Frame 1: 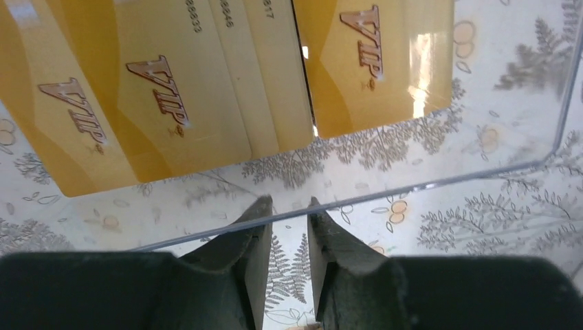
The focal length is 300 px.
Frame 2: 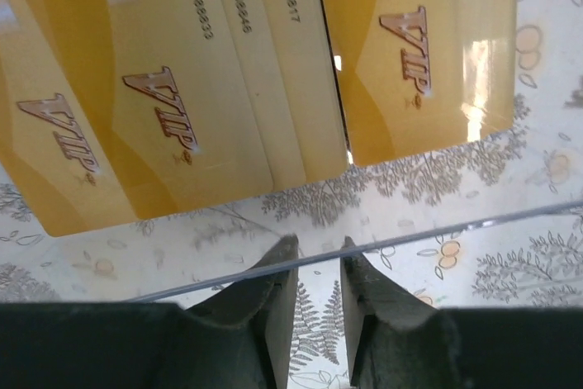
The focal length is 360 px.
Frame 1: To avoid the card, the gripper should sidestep right.
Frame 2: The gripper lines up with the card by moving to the left.
